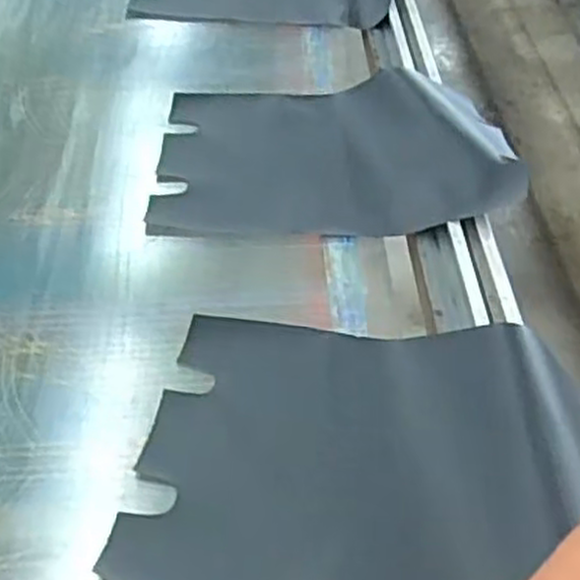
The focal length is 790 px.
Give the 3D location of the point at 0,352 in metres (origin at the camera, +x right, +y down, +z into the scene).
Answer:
(-0.308, 0.065, 0.864)

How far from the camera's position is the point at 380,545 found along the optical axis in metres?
0.720

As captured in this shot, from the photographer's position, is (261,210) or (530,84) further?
(530,84)

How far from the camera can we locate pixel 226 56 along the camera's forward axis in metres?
1.287

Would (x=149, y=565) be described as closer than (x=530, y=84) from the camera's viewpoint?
Yes

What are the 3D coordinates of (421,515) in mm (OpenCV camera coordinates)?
(121, 204, 732)

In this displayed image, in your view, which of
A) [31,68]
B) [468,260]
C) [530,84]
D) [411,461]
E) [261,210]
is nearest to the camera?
[411,461]

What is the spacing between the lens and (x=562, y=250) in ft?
6.698

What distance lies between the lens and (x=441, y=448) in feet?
2.505

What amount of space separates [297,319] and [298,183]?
0.828 feet

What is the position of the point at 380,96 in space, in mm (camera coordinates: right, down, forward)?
(130, -279, 1111)

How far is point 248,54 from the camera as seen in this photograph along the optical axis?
128.8cm

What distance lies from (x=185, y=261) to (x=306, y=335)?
0.190 metres

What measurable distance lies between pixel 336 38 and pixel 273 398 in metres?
0.753

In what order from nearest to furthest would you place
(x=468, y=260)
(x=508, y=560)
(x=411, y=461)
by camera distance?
(x=508, y=560) → (x=411, y=461) → (x=468, y=260)

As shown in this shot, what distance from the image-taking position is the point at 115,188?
106.4 cm

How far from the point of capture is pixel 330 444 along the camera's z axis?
0.782 meters

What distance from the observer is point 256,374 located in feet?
2.716

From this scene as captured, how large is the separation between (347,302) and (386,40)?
636 millimetres

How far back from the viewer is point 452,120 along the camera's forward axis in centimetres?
106.7

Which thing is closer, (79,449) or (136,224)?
(79,449)

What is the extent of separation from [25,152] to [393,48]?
0.638m

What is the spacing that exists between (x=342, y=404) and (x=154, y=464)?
0.191m
